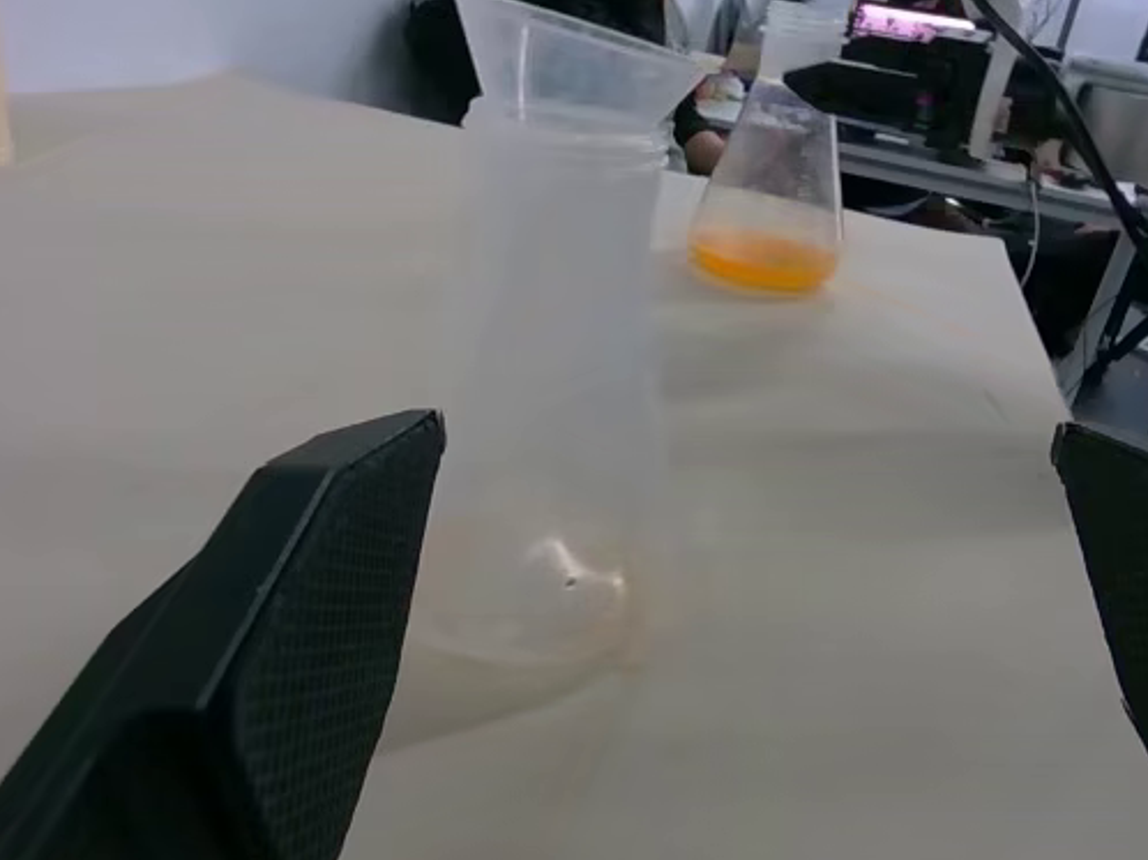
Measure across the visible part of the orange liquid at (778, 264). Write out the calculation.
True size: about 8.3 cm
Opposite edges: (691, 247), (831, 275)
Size in the image = sqrt((831 - 691)^2 + (275 - 247)^2) = 143 px
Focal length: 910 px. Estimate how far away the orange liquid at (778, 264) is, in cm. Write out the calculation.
Depth = focal length * true size / size in the image = 910 * 8.3 / 143 = 52.8 cm
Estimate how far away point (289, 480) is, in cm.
7.4
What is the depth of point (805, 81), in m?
0.44
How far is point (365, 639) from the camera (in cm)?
7.6
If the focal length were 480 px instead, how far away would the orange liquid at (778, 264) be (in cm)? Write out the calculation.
Depth = focal length * true size / size in the image = 480 * 8.3 / 143 = 27.9 cm
